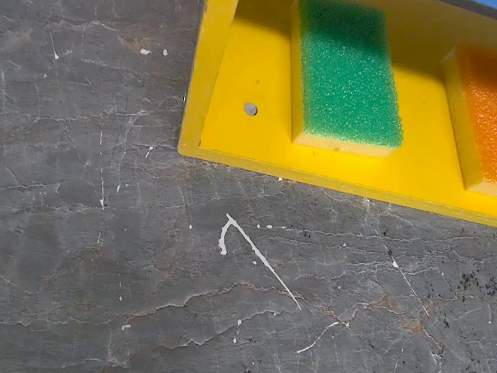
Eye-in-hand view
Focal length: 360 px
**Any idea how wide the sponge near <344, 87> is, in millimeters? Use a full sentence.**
For the sponge near <344, 87>, the width is 71 millimeters.

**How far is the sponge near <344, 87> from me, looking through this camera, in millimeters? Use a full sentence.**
The sponge near <344, 87> has a depth from the camera of 236 millimeters.

